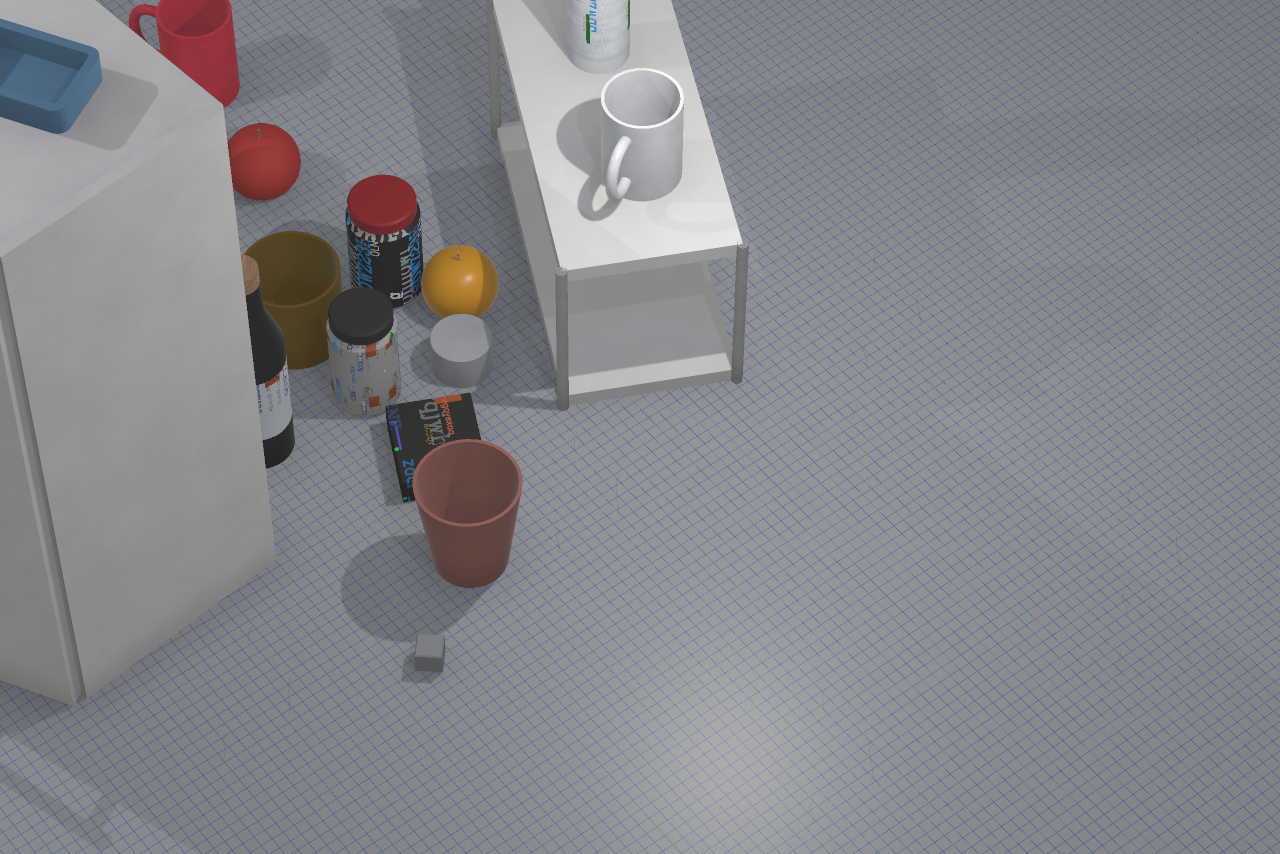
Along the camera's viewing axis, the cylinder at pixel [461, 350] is 10.6 feet out.
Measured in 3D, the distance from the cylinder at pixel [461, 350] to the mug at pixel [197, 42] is 1.3 feet.
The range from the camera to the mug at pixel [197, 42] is 11.1 feet.
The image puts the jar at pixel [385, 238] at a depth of 10.6 feet.
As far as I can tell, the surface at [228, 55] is 11.2 feet from the camera.
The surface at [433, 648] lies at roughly 10.0 feet from the camera.
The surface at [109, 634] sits 9.9 feet from the camera.
